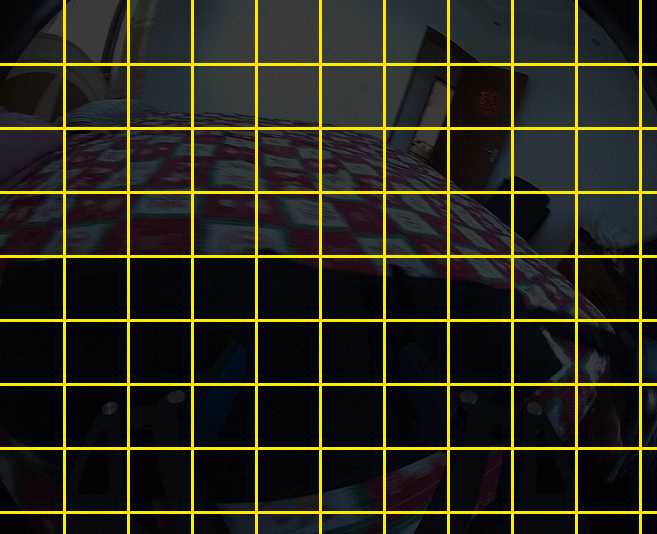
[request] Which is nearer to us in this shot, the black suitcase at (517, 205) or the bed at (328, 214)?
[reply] The bed
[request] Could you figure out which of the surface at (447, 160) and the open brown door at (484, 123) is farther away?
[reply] The surface at (447, 160)
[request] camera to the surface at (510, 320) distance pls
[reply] 22.9cm
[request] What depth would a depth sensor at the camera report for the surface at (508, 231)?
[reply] 64.1cm
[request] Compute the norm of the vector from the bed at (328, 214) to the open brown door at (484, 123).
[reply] 277.7cm
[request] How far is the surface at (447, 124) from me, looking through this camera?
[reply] 233.8cm
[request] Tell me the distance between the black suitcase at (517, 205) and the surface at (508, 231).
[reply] 163.5cm
